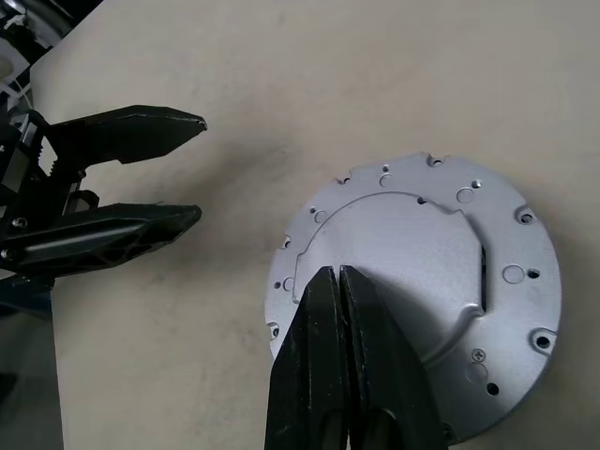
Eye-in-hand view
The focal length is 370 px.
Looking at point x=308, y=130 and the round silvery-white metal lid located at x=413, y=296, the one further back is point x=308, y=130.
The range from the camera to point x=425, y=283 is 9 centimetres.
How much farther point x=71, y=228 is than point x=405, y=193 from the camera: 3 centimetres.
